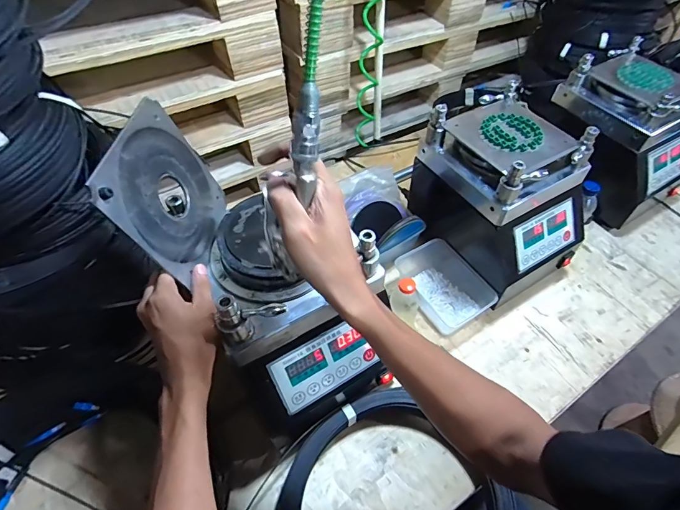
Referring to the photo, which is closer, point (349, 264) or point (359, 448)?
point (349, 264)

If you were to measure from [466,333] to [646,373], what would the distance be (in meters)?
1.277

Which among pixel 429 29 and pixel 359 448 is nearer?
pixel 359 448

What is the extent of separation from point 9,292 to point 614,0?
135.4 centimetres

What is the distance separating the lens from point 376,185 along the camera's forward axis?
78.6cm

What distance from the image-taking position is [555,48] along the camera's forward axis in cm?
106.0

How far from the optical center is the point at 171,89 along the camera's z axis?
838 mm

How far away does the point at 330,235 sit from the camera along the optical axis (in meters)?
0.318

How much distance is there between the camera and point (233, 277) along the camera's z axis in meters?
0.484

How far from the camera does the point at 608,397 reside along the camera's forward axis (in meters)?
1.415

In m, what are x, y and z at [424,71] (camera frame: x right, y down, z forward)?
(0.279, -0.599, 1.230)

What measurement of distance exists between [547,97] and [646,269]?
0.563m

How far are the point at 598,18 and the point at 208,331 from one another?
120.7 centimetres

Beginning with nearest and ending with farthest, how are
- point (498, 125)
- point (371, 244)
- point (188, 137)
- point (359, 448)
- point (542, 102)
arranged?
1. point (371, 244)
2. point (359, 448)
3. point (498, 125)
4. point (188, 137)
5. point (542, 102)

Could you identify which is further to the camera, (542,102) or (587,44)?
(542,102)

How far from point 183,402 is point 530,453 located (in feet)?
1.099

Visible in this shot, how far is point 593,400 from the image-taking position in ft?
4.700

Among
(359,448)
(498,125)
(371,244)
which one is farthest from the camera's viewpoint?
(498,125)

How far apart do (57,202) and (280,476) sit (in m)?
0.483

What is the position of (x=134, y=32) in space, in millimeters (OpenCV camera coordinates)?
(-375, -410, 741)

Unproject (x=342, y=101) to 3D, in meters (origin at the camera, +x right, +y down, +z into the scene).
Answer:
(0.010, -0.419, 1.047)

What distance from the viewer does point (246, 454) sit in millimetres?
577

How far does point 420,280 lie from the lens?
77.4 centimetres
